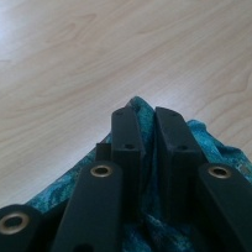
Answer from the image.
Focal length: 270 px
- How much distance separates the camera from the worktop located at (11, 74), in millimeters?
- 227 mm
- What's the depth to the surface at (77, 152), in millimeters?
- 196 mm
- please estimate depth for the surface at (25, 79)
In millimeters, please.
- 225 mm
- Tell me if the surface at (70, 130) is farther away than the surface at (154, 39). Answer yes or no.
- no
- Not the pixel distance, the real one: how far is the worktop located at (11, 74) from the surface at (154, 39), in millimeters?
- 137 mm
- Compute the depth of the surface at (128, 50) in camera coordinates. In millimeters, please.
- 249 mm
